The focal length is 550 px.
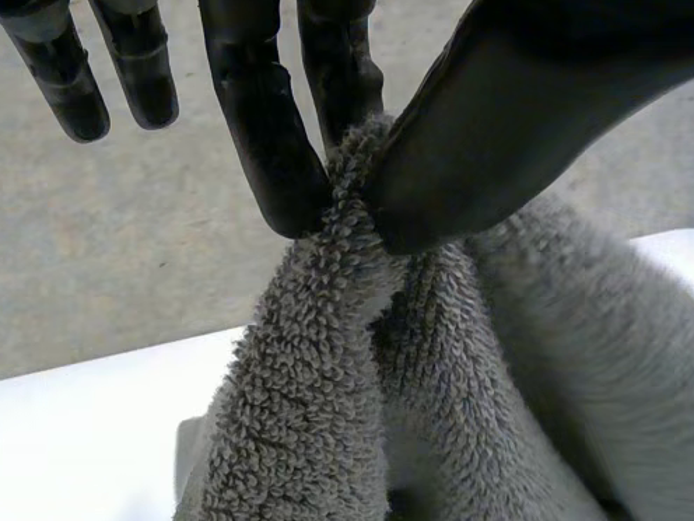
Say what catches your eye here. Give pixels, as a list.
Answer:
- towel (316, 416)

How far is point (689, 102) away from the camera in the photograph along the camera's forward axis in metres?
0.919

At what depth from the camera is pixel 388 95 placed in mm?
734

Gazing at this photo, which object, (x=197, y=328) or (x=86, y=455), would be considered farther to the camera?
(x=197, y=328)

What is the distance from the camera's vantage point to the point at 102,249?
0.641m

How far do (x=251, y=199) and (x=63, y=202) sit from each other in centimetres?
21.9

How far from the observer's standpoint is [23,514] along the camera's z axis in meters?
0.377

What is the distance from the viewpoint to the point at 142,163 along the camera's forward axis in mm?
640

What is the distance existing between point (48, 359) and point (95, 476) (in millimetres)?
285

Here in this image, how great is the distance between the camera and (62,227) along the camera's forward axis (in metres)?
0.621

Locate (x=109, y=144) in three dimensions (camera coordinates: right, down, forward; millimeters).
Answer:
(-274, -133, 623)

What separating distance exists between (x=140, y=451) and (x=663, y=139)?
90.2 centimetres

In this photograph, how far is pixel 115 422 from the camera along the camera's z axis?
0.497 meters

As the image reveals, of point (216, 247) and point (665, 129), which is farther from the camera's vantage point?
point (665, 129)

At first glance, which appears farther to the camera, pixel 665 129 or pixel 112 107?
pixel 665 129

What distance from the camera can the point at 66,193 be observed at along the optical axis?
616 mm

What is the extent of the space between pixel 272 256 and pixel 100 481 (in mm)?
367

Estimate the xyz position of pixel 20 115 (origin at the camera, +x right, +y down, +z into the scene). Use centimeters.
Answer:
(-35.9, -15.9, 58.6)
